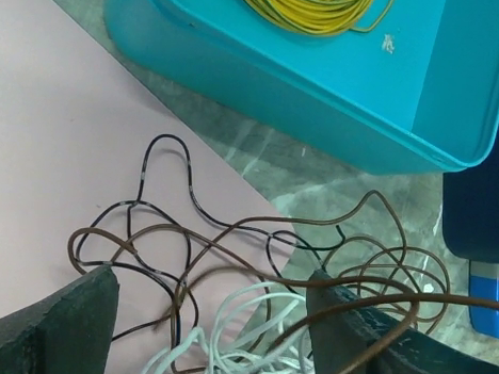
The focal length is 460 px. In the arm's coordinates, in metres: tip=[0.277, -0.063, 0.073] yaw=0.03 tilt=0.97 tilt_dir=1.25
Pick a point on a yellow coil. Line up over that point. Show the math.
Yellow coil: pixel (325, 15)
Going straight down, the gripper lands at: (149, 258)
Gap right in the image ≈ 0.084 m
Gap up in the image ≈ 0.122 m
Image right, in the arm's axes = (cos(yaw), sin(yaw)) = (cos(0.03), sin(0.03)) = (1.000, 0.030)
Image up, in the arm's axes = (-sin(yaw), cos(yaw)) = (-0.030, 1.000)
Move = gap right × image right + gap up × image up = 0.084 × (1.000, 0.030) + 0.122 × (-0.030, 1.000) = (0.080, 0.125) m
Target = tip + move = (0.277, -0.063) + (0.080, 0.125) = (0.357, 0.062) m
Length of the move = √(0.080² + 0.125²) = 0.148 m
Lined up to begin with (within 0.02 m)? 0.148 ≥ 0.02, so no
